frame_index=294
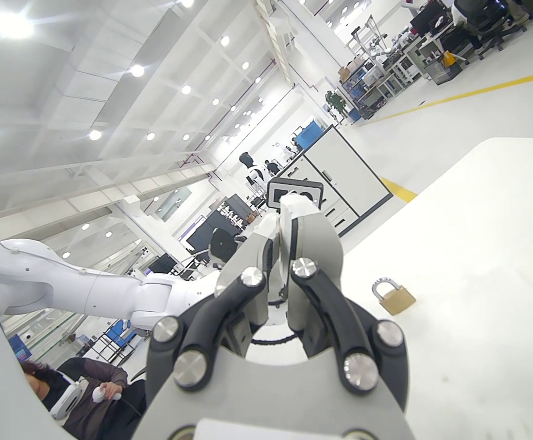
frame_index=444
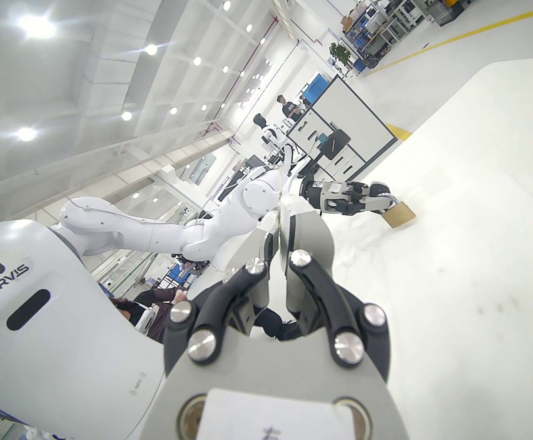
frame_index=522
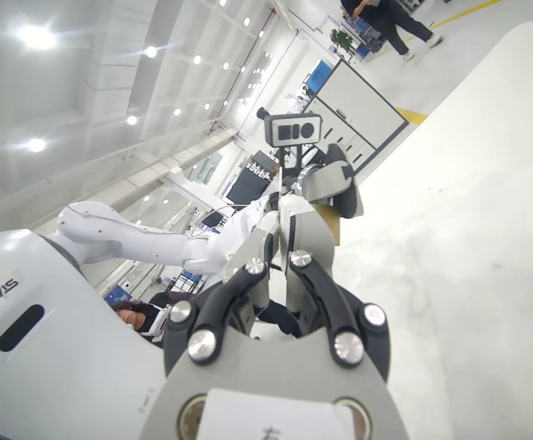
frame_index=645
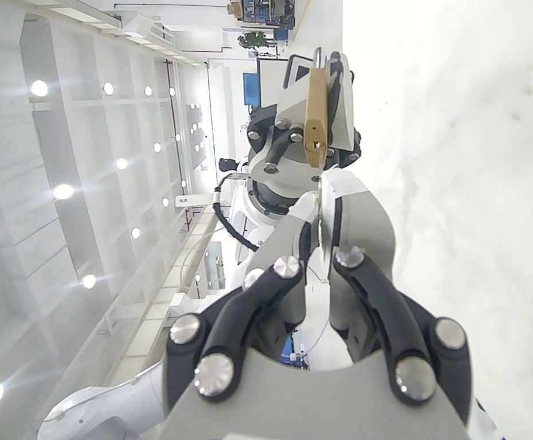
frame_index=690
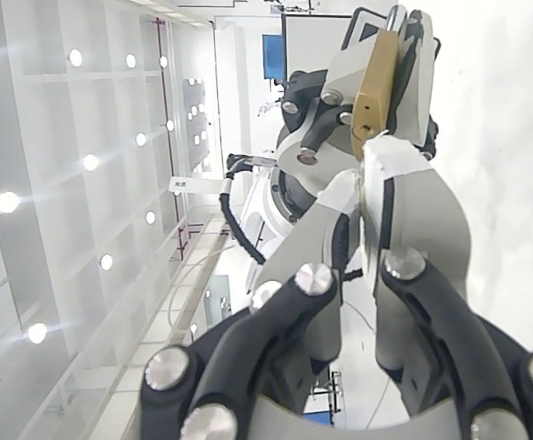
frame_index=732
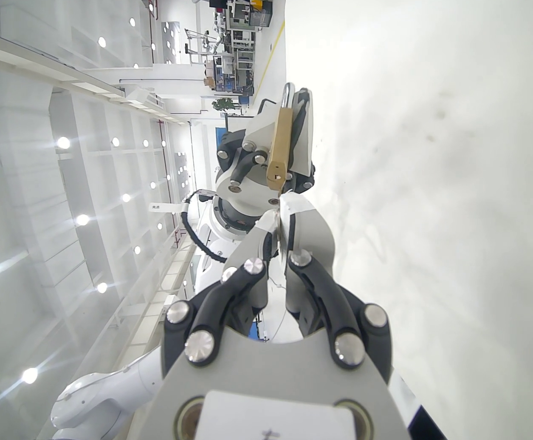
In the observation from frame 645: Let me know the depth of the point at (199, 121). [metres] roughly 5.58 m
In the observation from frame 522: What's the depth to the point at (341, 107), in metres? roughly 1.81 m
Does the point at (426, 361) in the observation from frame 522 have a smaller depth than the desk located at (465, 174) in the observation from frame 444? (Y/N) Y
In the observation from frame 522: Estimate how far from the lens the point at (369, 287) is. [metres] roughly 0.32 m
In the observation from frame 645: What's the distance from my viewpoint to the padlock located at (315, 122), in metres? roughly 0.16 m
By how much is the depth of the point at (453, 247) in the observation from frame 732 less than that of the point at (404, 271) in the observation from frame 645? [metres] 0.19 m
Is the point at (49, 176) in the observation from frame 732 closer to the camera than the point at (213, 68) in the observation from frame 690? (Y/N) Y
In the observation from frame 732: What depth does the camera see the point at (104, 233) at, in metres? roughly 3.52 m
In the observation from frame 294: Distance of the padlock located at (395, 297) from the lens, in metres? roughly 0.34 m
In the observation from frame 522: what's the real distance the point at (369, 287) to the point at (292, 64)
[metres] roughly 6.13 m
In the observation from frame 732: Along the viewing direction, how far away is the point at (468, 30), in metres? roughly 0.11 m
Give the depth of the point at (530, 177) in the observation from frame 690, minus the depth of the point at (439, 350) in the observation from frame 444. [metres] 0.05 m
